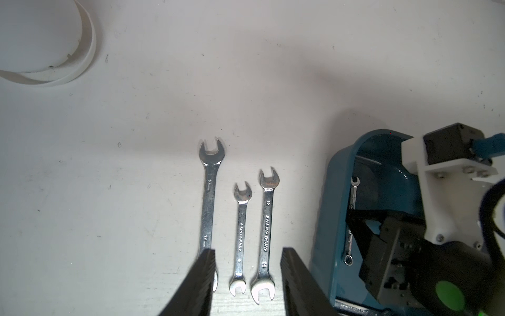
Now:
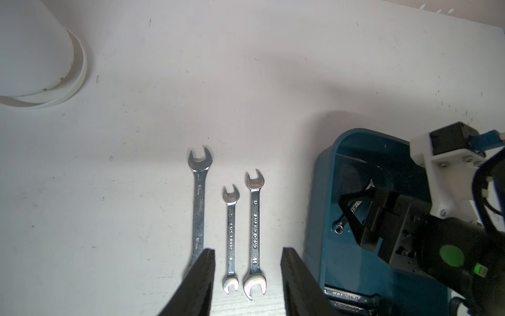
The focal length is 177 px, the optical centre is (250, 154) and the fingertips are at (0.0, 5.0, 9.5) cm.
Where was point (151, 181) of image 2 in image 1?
[160, 172]
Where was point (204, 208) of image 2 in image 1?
[214, 205]
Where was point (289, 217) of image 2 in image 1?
[303, 220]
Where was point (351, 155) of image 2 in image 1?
[374, 159]
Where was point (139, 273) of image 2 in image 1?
[143, 267]
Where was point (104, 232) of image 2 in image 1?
[109, 222]
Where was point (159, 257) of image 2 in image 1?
[165, 252]
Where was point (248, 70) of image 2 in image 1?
[267, 58]
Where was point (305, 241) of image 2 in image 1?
[313, 249]
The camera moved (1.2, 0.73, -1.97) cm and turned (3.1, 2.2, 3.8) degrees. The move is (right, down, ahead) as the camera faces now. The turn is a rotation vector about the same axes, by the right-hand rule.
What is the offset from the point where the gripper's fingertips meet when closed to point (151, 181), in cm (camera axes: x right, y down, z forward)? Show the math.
Same point in image 1: (160, 172)
Lens distortion: small
Without the rotation = (160, 172) rotated by (-3.1, -2.2, -3.8) degrees = (152, 189)
Disparity in y = 189 - 181 = 8 px, too small to triangulate
Depth ≈ 23.5 cm
Right of the camera ≈ -13.1 cm
Down from the camera ≈ 3.3 cm
From the fingertips = (right, down, depth) - fingertips = (-13.1, 3.3, 23.5) - (0.0, 5.0, 9.5) = (-13.1, -1.7, 14.0) cm
If I closed now, would that point be between the fingertips? no
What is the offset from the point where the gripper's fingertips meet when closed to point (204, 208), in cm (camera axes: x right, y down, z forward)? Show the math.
Same point in image 1: (214, 205)
Lens distortion: small
Without the rotation = (214, 205) rotated by (-3.1, -2.2, -3.8) degrees = (210, 219)
Disparity in y = 219 - 208 = 11 px
Pixels from centre = 219 - 154 = 65 px
Depth = (focal length · move down - pixels from centre · move ahead) / disparity = (177 · 0.73 - 65 · (-1.97)) / 11 = (129.21 - (-128.05)) / 11 = 257.26 / 11 = 23.4 cm
Right of the camera ≈ -6.0 cm
Down from the camera ≈ 6.6 cm
From the fingertips = (right, down, depth) - fingertips = (-6.0, 6.6, 23.4) - (0.0, 5.0, 9.5) = (-6.0, 1.6, 13.9) cm
If I closed now, would that point be between the fingertips? no
